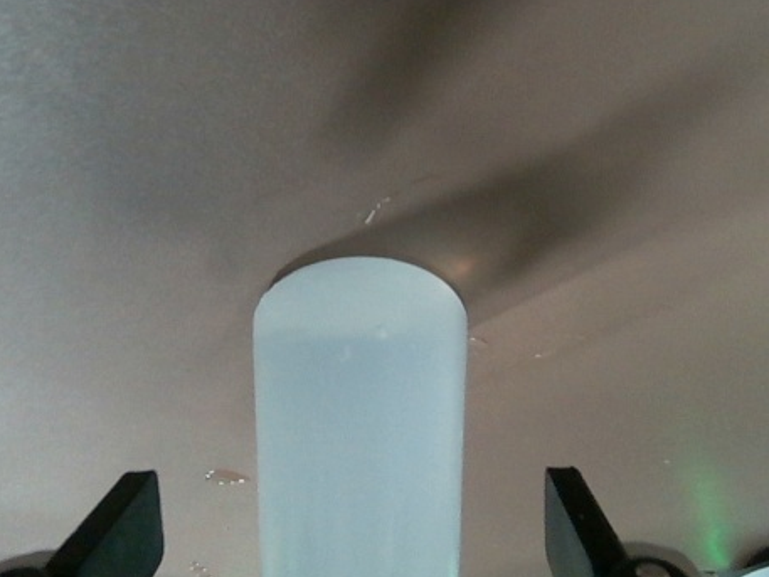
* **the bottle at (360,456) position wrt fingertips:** Right by 0.00 m; up by 0.00 m; forward by 0.01 m
